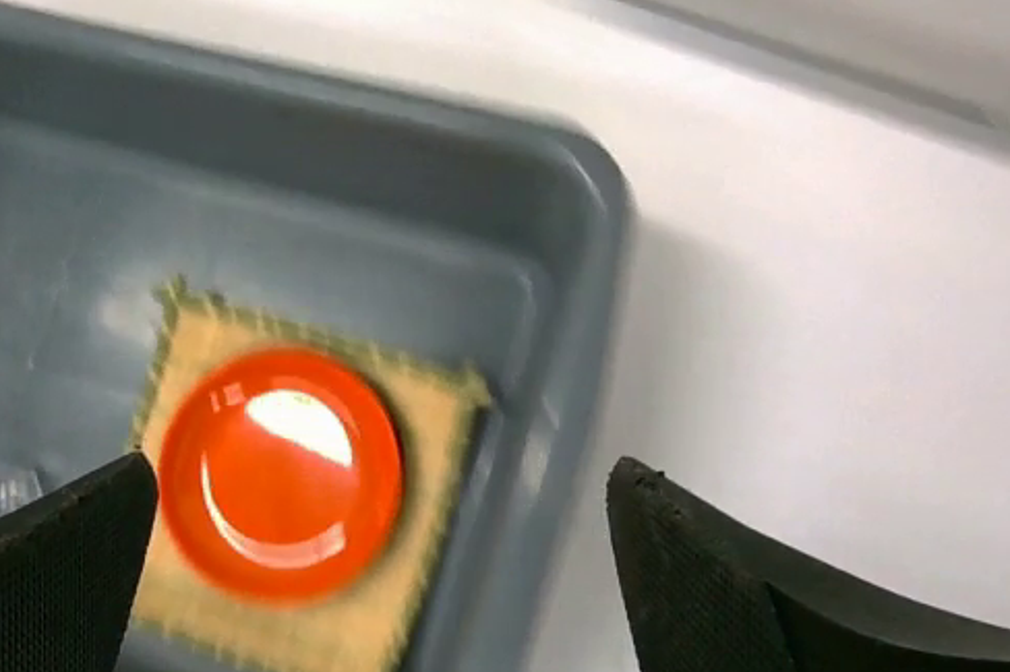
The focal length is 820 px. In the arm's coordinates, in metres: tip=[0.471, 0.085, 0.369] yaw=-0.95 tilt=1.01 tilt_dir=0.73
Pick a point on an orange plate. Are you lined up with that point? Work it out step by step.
Orange plate: at (280, 466)
Going straight down, the gripper lands at: (497, 474)
Gap right in the picture ≈ -0.128 m
Gap up in the picture ≈ 0.004 m
Picture right, in the arm's axes = (cos(yaw), sin(yaw)) = (cos(-0.95), sin(-0.95)) = (0.582, -0.813)
Picture up, in the arm's axes = (-sin(yaw), cos(yaw)) = (0.813, 0.582)
Move = gap right × picture right + gap up × picture up = -0.128 × (0.582, -0.813) + 0.004 × (0.813, 0.582) = (-0.071, 0.106) m
Goal = tip + move = (0.471, 0.085) + (-0.071, 0.106) = (0.400, 0.191) m
Length of the move = √((-0.071)² + 0.106²) = 0.128 m
Lined up (within 0.02 m)? 0.128 ≥ 0.02, so no
